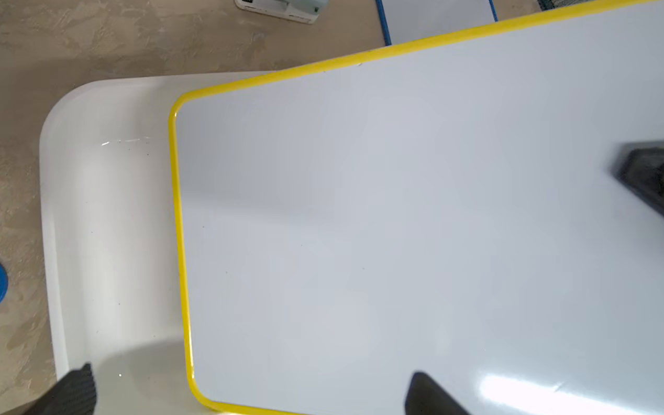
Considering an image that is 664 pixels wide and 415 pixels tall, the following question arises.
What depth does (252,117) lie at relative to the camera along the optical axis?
20.9 cm

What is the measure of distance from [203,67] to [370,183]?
24.8 cm

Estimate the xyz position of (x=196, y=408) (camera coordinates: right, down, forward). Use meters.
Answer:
(-0.097, 0.135, 0.241)

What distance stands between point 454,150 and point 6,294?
1.099ft

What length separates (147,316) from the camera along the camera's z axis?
0.28 metres

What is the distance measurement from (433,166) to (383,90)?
0.05 meters

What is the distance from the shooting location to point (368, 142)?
202 millimetres

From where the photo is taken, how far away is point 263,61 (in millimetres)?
385

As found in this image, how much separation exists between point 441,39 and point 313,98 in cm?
6.8

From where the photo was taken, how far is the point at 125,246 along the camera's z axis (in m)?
0.28

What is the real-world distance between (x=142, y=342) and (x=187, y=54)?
0.27 m

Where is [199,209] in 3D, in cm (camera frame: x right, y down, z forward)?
(-8.7, 0.1, 21.7)

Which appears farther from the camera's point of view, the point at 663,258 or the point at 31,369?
the point at 31,369

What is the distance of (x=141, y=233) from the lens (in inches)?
11.41

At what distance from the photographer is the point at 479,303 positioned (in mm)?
203

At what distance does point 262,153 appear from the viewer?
8.27 inches

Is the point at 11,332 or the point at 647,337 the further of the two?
the point at 11,332

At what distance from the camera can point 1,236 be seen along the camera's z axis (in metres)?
0.24

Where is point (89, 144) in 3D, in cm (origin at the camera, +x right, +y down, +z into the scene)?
(-21.5, -5.2, 27.3)

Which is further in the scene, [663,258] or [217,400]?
[217,400]

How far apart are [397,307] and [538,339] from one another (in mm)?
64
